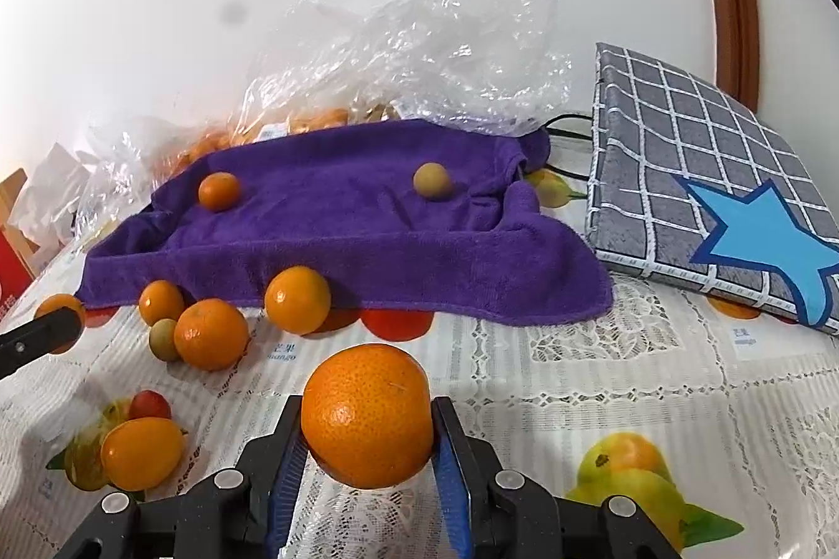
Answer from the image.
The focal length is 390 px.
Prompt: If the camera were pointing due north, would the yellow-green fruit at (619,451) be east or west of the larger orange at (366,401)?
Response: east

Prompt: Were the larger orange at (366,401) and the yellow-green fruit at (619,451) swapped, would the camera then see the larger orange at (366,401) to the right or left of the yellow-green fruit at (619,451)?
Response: right

